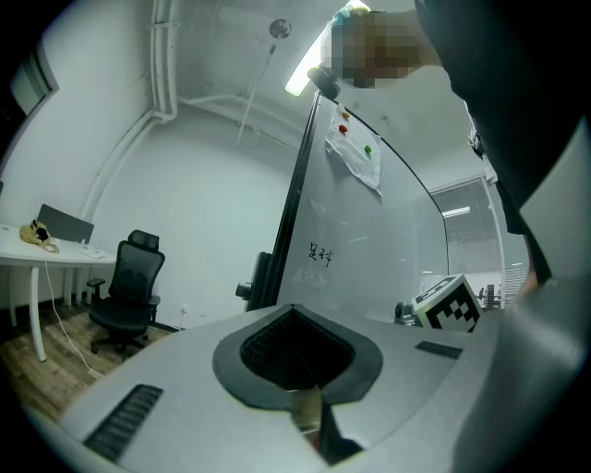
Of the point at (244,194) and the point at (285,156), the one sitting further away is the point at (285,156).
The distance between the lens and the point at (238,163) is 1.97 meters.
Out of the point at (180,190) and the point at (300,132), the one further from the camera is the point at (300,132).
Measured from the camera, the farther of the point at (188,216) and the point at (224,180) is the point at (224,180).
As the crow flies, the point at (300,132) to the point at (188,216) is 2.29 meters.
